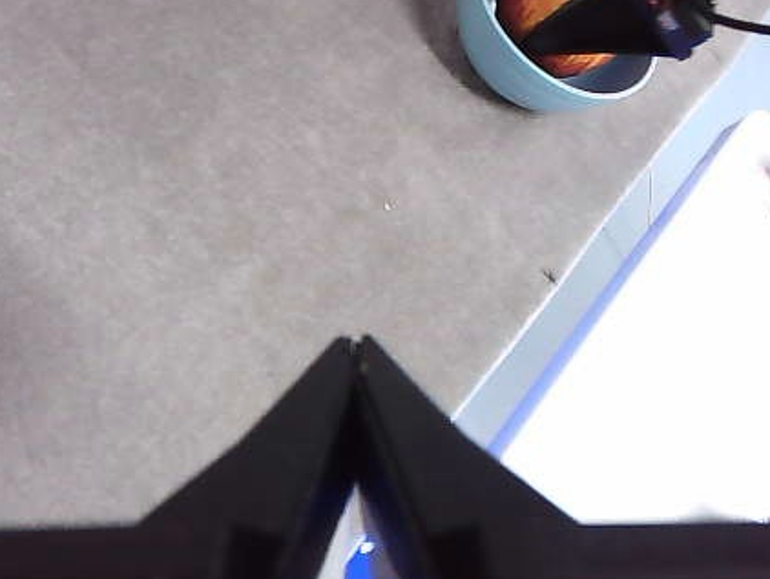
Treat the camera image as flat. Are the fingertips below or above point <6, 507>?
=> Above.
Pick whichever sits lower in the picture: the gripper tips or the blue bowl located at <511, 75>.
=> The gripper tips.
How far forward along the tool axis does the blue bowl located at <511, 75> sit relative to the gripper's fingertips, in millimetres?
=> Around 327 millimetres.
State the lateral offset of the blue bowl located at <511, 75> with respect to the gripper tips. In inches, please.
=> Right: 3.3 inches.
